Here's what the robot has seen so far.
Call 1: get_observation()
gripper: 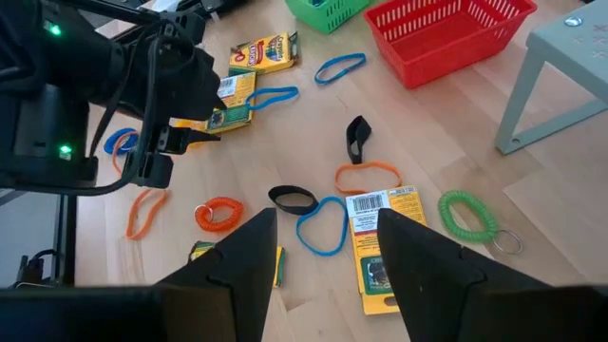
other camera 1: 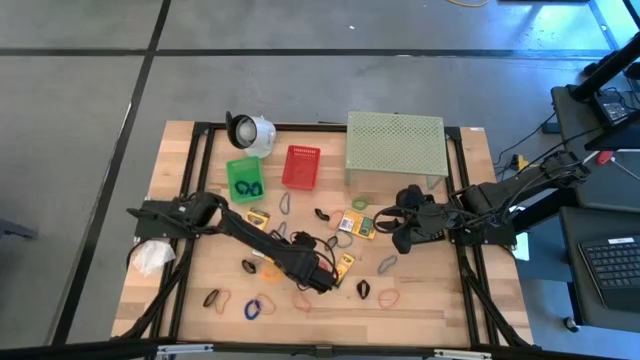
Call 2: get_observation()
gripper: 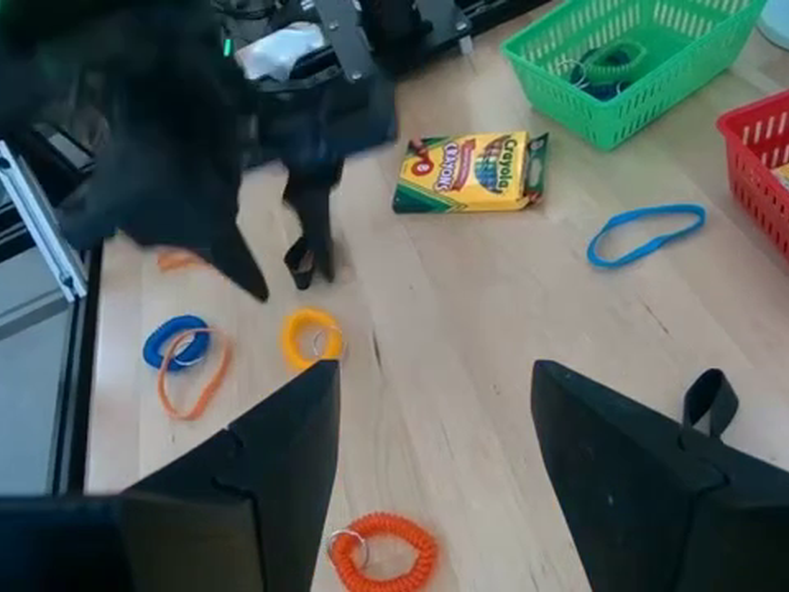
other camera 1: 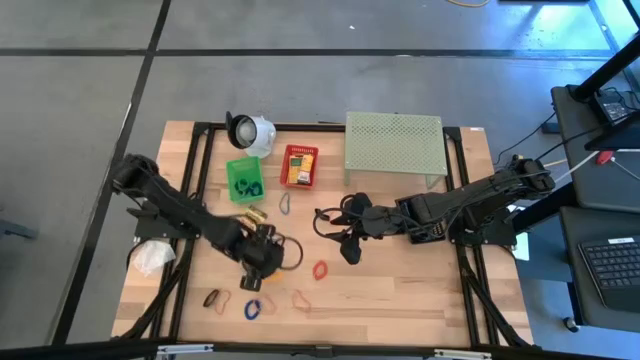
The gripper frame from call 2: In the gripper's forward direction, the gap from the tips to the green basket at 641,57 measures 35.0 cm.
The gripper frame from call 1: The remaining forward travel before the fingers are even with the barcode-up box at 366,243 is 15.1 cm.
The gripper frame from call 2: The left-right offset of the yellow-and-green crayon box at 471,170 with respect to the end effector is 4.9 cm to the right.
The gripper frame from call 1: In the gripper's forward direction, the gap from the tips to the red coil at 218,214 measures 22.5 cm.
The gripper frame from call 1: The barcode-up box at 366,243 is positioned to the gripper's right.
